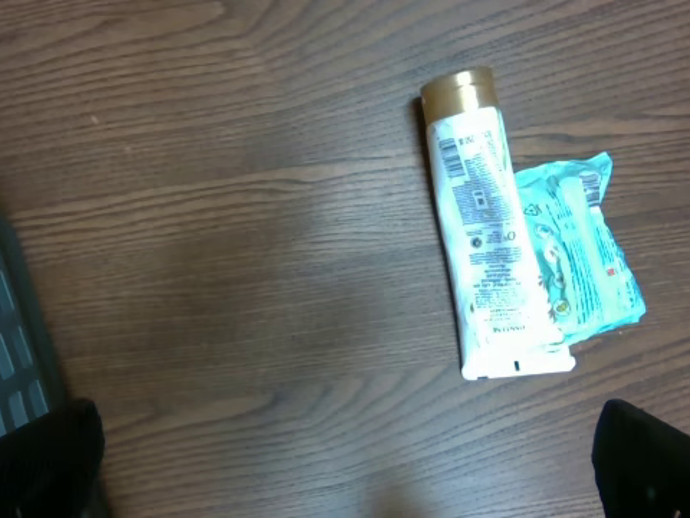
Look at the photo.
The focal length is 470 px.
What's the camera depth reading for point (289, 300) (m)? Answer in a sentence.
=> The camera is separated from point (289, 300) by 0.344 metres.
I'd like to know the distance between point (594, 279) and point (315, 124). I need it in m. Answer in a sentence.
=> Between point (594, 279) and point (315, 124), the distance is 0.222 metres.
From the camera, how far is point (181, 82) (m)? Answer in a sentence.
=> The z-distance from the camera to point (181, 82) is 0.329 metres.
